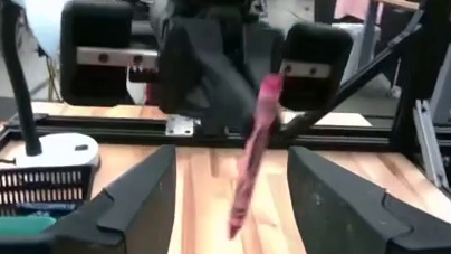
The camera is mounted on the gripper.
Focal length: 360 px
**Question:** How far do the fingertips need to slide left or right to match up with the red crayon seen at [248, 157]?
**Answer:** Right: 1.2 cm

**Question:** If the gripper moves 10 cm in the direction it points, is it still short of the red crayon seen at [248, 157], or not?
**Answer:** No

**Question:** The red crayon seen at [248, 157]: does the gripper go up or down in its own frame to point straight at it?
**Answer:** Down

